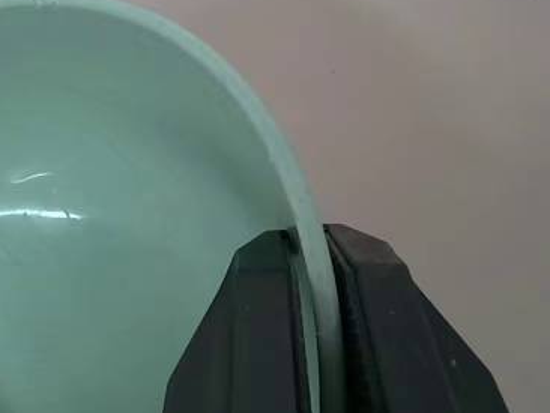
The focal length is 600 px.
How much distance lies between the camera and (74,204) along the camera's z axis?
0.134 m

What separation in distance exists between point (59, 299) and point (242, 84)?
0.075 meters

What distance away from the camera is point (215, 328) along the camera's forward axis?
0.068 m

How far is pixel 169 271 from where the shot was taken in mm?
124

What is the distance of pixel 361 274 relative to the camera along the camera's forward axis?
2.87 inches

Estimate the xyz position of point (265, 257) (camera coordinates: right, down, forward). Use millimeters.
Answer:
(-1, 7, 76)

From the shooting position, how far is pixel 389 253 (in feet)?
0.253

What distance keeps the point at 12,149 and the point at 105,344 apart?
0.162ft

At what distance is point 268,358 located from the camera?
0.208 ft

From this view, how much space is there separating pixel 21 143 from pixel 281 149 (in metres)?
0.076

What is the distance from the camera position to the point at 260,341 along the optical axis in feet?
0.213

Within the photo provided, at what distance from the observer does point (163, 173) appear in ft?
0.405

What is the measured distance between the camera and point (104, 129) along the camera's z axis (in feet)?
0.410

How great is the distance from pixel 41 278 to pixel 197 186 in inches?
1.78

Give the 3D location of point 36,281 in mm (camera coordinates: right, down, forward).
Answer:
(-54, 17, 134)

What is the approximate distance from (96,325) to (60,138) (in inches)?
1.65

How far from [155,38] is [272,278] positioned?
0.150 feet

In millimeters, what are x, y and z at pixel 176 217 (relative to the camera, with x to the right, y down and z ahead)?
(-20, 2, 124)
